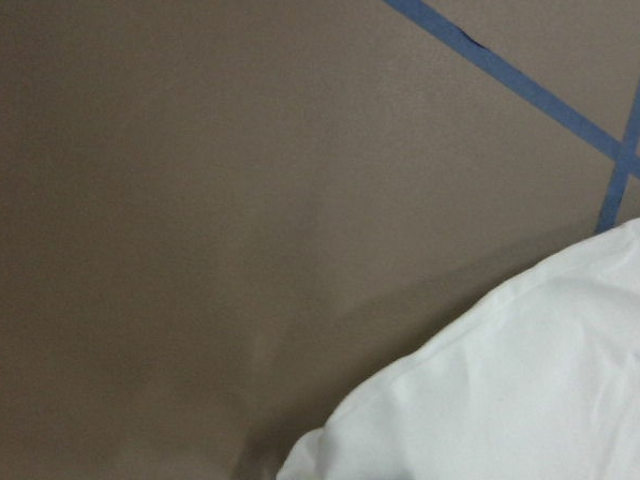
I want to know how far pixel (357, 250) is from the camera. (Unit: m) 0.18 meters
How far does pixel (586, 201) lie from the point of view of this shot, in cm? 22 centimeters
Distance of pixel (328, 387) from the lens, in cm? 17 centimeters
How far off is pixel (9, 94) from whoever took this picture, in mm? 145 millimeters
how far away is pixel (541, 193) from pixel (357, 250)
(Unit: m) 0.09 meters
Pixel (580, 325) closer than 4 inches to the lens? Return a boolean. false
